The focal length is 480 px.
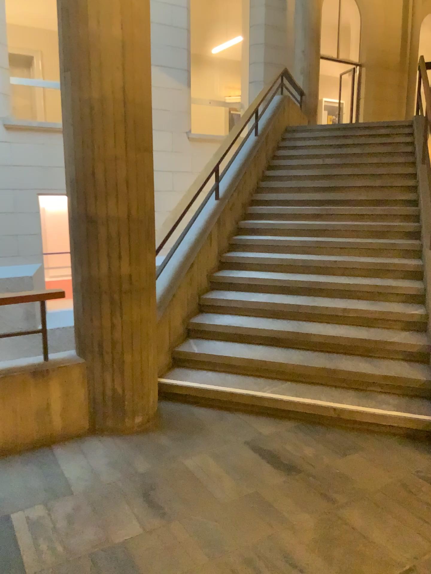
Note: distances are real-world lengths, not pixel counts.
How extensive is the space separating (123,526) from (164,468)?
19.9 inches

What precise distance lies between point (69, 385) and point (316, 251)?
109 inches

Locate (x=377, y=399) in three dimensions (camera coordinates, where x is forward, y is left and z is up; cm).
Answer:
(330, -112, -81)

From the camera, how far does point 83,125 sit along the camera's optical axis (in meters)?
2.79

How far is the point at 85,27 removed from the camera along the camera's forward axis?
2.68 metres

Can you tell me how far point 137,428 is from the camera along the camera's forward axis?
10.2 feet

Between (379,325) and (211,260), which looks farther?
(211,260)

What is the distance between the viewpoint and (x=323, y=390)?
3.44 meters

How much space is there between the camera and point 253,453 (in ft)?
9.42

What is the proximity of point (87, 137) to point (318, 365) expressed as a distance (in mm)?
2297

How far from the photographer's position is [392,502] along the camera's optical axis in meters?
2.40

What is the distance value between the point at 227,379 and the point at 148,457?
1013 millimetres

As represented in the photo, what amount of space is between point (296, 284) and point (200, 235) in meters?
1.01

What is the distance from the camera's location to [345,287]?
14.3 ft

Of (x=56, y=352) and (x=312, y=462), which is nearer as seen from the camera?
(x=312, y=462)

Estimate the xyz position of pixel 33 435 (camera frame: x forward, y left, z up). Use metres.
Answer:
(2.93, 1.11, -0.94)

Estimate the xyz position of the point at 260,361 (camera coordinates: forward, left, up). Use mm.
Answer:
(3762, -359, -630)

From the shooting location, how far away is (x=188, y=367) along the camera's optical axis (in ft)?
12.4

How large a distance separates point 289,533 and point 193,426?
116 cm

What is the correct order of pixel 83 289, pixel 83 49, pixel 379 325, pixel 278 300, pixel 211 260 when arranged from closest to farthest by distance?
pixel 83 49, pixel 83 289, pixel 379 325, pixel 278 300, pixel 211 260

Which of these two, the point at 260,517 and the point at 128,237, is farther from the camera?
the point at 128,237

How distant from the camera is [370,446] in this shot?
2.94 meters

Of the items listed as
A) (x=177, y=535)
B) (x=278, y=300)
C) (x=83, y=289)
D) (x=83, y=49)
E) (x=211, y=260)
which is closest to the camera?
(x=177, y=535)
